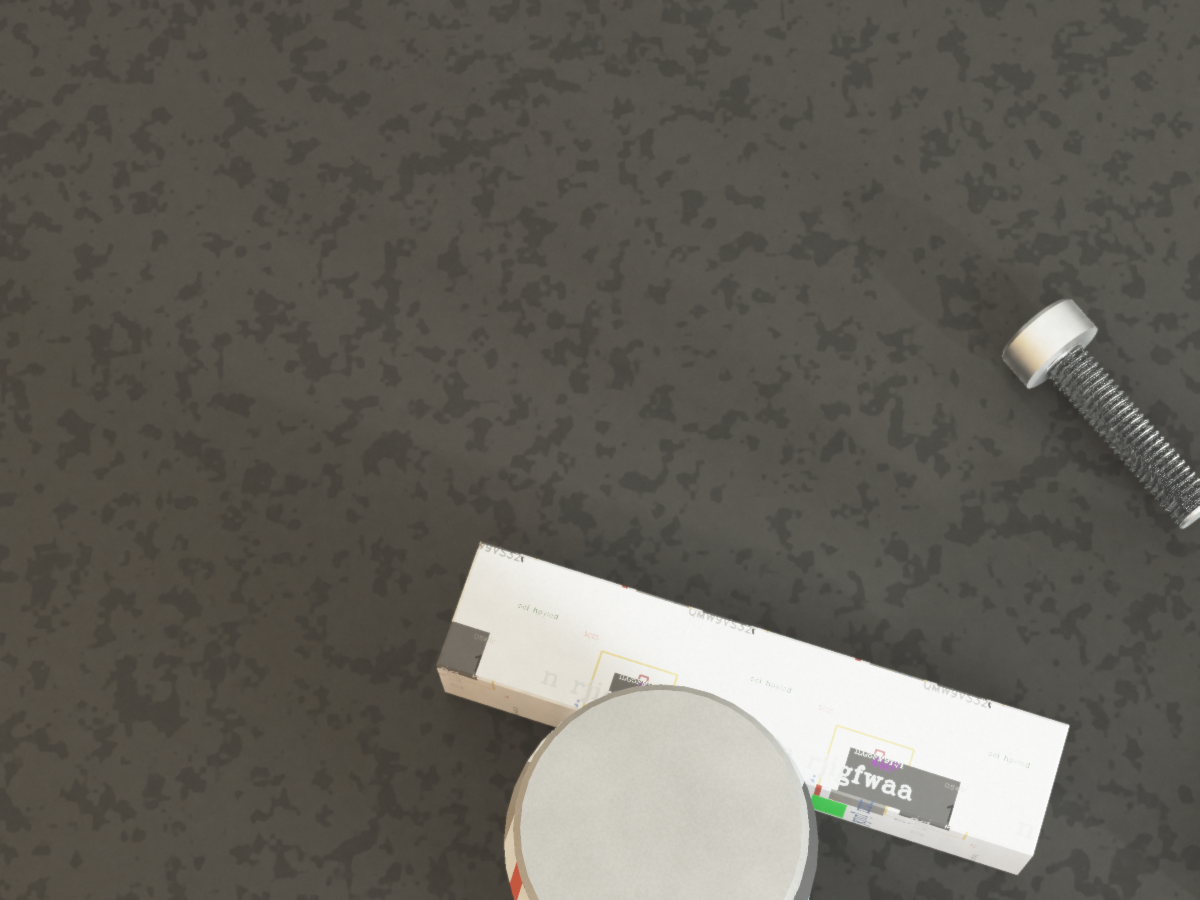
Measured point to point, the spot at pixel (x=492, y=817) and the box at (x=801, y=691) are 11.1 centimetres apart.
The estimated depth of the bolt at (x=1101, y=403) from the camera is 85.8 centimetres.
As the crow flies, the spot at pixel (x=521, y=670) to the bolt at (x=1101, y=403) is 21.2 centimetres.
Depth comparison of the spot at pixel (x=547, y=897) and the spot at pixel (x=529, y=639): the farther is the spot at pixel (x=529, y=639).
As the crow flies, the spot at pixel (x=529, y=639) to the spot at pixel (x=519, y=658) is 0.7 centimetres.
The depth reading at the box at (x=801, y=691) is 81.2 centimetres.
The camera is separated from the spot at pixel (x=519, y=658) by 81.7 centimetres.
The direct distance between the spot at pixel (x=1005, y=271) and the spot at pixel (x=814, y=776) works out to 20.1 centimetres.
